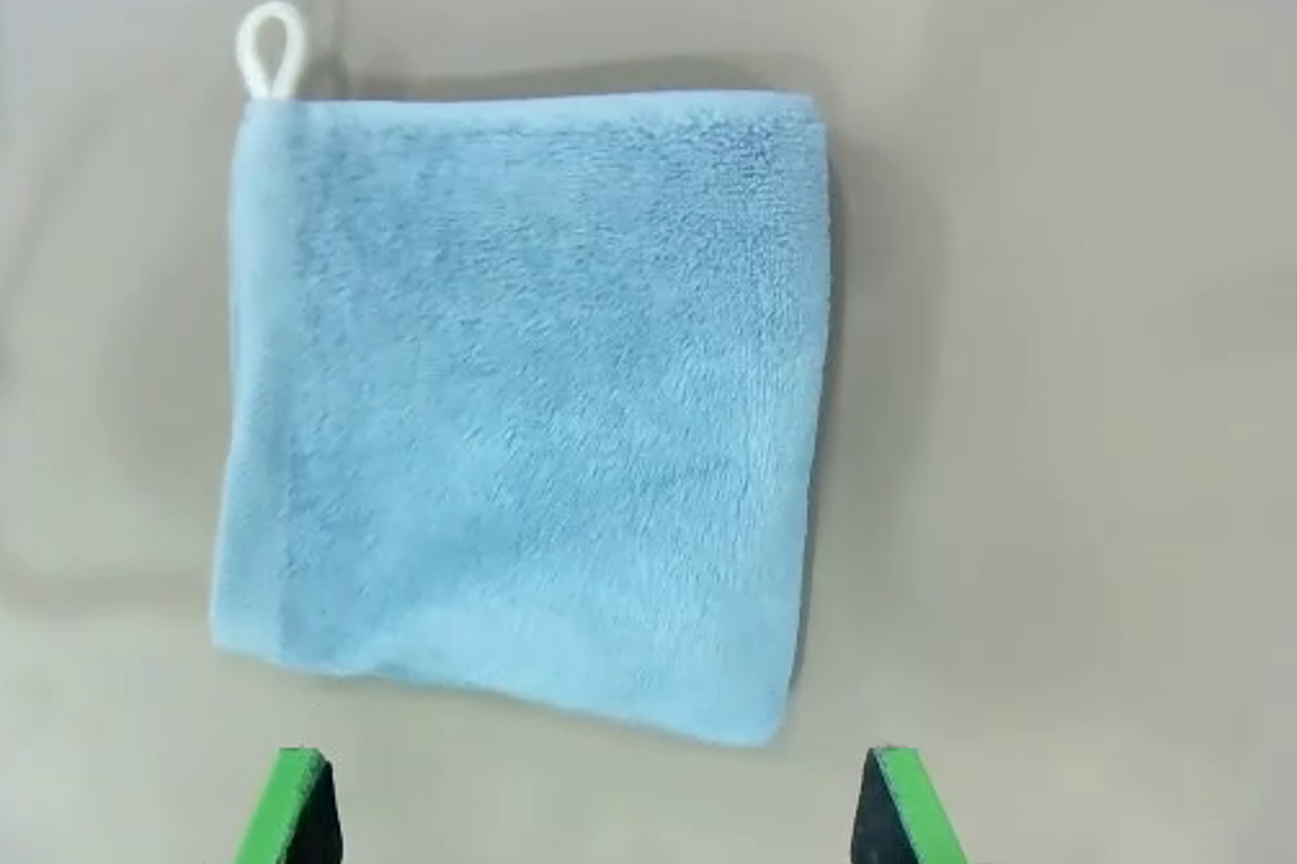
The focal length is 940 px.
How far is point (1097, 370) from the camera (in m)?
0.217
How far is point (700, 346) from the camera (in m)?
0.248
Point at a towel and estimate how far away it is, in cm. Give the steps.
Pixel: (529, 401)
Endpoints: (456, 687), (559, 98)
Span in pixels = sqrt((559 - 456)^2 + (687 - 98)^2) = 598 px
Real span ≈ 17.7 cm
Depth = focal length * real span / span in pixels = 940 * 17.7 / 598 = 27.8 cm
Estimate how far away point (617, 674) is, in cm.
28.0
